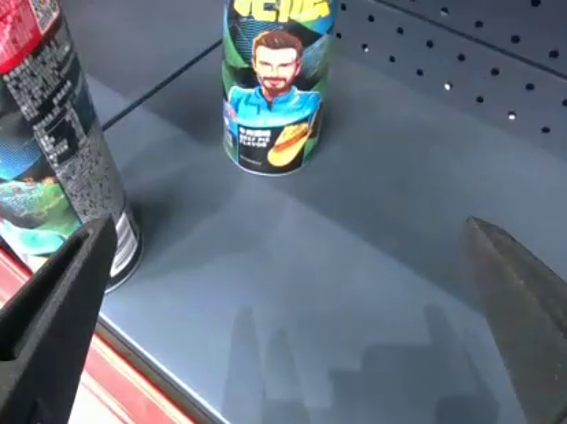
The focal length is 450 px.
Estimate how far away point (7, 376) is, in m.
0.072
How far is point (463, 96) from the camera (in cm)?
33.6
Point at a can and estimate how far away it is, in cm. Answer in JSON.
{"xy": [275, 29], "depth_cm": 21.7}
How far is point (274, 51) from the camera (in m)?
0.227
